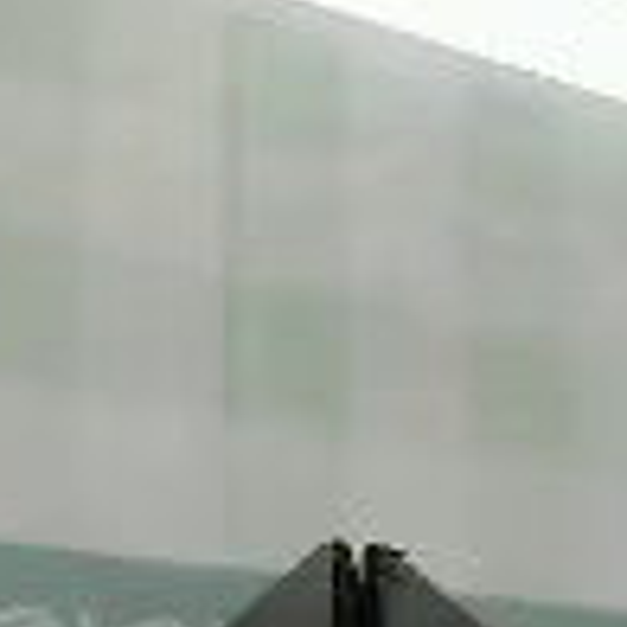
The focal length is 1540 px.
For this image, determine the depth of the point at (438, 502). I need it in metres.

I'd say 0.426 metres.

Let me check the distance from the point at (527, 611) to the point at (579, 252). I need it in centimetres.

I get 11.6 centimetres.

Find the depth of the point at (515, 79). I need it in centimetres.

It's about 48.7 centimetres away.

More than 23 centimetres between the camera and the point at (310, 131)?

yes

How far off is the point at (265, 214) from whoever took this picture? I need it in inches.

I'd say 16.8 inches.

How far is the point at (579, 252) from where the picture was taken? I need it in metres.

Roughly 0.478 metres.

